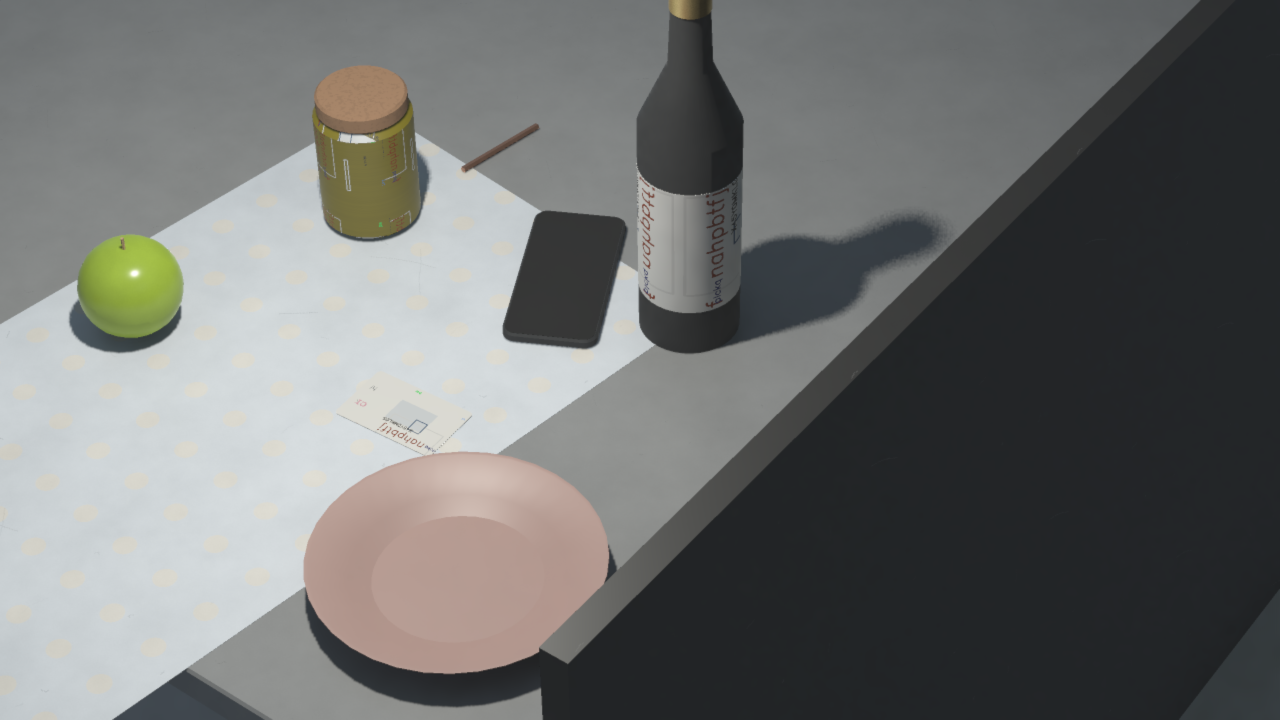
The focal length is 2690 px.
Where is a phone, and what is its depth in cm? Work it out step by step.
Pixel: (564, 279)
Opposite edges: (520, 267), (610, 290)
Apparent size = √((610 - 520)² + (290 - 267)²) = 93 px
Actual size ≈ 7.4 cm
Depth = focal length × actual size / apparent size = 2690 × 7.4 / 93 = 214.0 cm
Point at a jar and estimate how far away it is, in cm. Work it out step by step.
Pixel: (366, 152)
Opposite edges: (357, 66), (376, 237)
Apparent size = √((376 - 357)² + (237 - 66)²) = 172 px
Actual size ≈ 13.3 cm
Depth = focal length × actual size / apparent size = 2690 × 13.3 / 172 = 208.0 cm
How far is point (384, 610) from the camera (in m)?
1.804
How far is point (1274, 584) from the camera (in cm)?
274.0
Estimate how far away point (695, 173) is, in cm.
188.4
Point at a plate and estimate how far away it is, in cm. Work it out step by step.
Pixel: (454, 561)
Opposite edges: (304, 575), (607, 549)
Apparent size = √((607 - 304)² + (575 - 549)²) = 304 px
Actual size ≈ 20.4 cm
Depth = focal length × actual size / apparent size = 2690 × 20.4 / 304 = 180.5 cm
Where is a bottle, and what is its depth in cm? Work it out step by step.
Pixel: (689, 193)
Opposite edges: (637, 177), (742, 177)
Apparent size = 742 - 637 = 105 px
Actual size ≈ 7.4 cm
Depth = focal length × actual size / apparent size = 2690 × 7.4 / 105 = 189.6 cm
